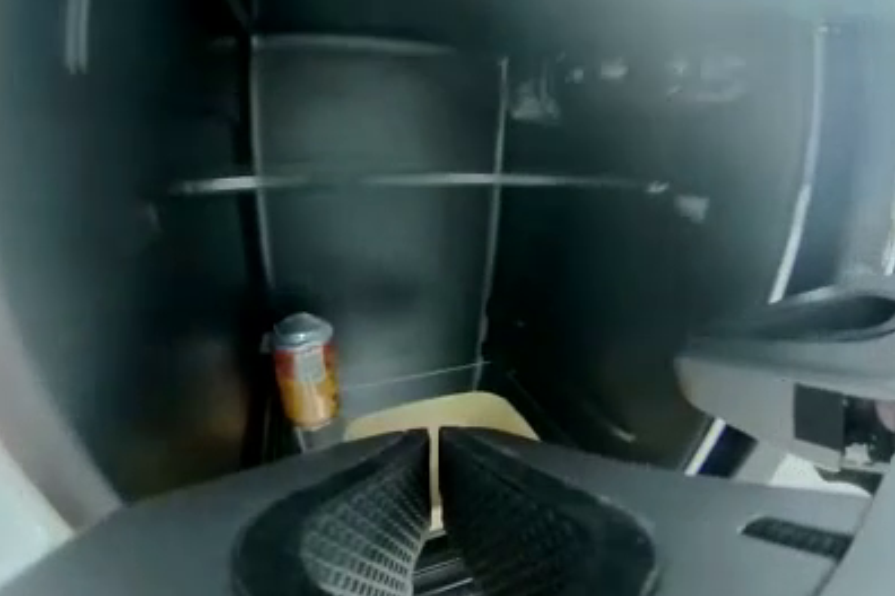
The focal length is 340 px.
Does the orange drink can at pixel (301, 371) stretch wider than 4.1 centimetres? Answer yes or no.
Yes
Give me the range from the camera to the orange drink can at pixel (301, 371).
About 0.30 metres
